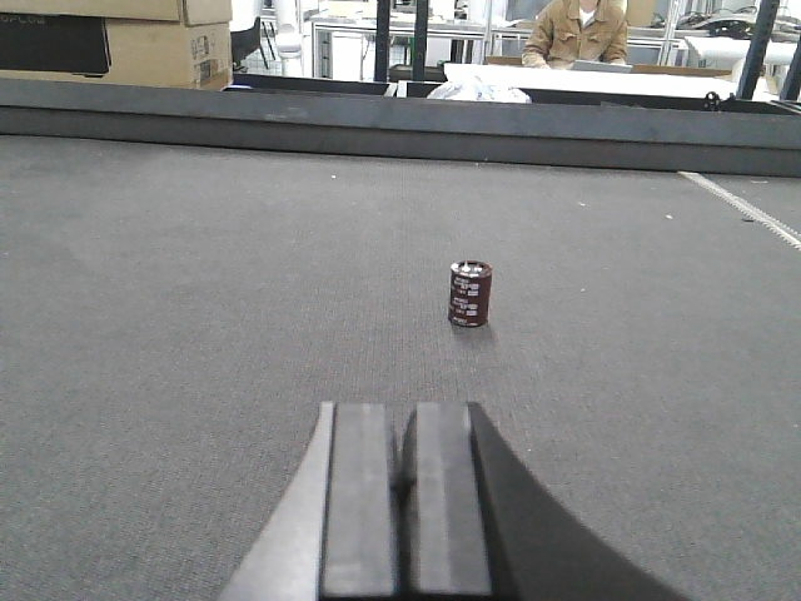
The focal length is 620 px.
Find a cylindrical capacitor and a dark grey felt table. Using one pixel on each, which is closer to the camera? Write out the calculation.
Cylindrical capacitor: at (468, 293), depth ~ 44.4 cm
Dark grey felt table: at (189, 276), depth ~ 50.4 cm
Depths: 44.4 < 50.4
Answer: cylindrical capacitor
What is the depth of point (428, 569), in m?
0.075
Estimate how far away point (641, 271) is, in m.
0.554
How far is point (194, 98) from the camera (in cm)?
82.9
